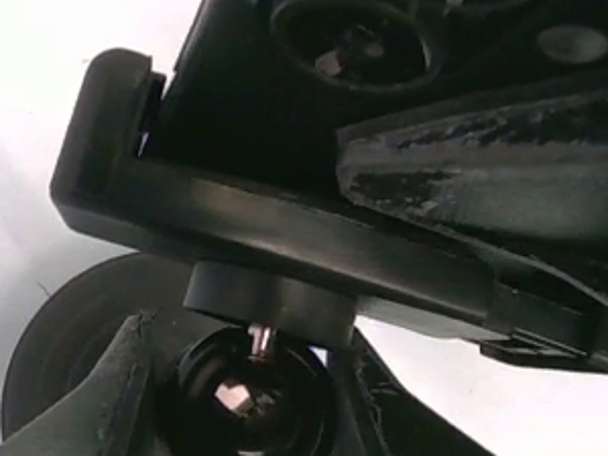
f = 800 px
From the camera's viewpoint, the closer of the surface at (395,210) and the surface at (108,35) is the surface at (395,210).
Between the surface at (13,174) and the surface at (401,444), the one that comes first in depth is the surface at (401,444).
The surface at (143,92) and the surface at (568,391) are 268 mm apart.
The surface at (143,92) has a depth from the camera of 109 mm.
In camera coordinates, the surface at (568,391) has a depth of 328 mm.
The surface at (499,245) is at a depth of 104 mm.
